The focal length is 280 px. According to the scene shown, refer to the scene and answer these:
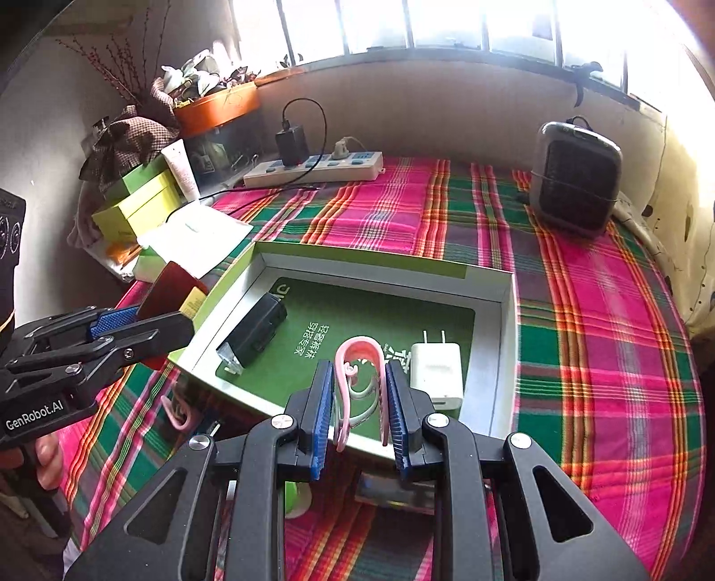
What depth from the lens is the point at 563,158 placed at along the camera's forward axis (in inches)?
8.47

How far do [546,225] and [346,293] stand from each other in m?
0.269

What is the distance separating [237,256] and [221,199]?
24.6 centimetres

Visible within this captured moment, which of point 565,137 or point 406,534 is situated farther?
point 565,137

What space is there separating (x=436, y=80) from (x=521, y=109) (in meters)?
0.164

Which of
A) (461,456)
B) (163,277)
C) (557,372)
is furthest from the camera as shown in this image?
(557,372)

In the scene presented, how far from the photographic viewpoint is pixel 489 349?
18.6cm

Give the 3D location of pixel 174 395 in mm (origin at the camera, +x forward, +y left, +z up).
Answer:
(180, 149, -78)

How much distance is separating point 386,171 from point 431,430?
0.437 metres

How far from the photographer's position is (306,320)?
0.755 feet

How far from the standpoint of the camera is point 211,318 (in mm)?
225

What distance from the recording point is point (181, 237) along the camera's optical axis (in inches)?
11.85

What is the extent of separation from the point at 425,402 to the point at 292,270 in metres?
0.218

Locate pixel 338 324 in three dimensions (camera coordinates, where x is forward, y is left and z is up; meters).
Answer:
(0.223, 0.014, -0.020)

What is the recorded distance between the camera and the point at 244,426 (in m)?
0.174

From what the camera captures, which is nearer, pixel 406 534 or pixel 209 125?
pixel 406 534

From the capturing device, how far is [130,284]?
0.376 metres

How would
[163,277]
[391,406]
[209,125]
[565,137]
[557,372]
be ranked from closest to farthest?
[391,406] < [163,277] < [557,372] < [565,137] < [209,125]

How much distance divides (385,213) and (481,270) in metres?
0.170

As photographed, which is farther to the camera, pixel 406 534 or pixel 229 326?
pixel 229 326

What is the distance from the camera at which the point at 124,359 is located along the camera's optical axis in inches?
3.50

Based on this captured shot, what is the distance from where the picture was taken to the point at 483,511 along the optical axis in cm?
4.3

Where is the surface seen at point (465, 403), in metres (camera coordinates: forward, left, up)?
(0.163, -0.073, -0.069)
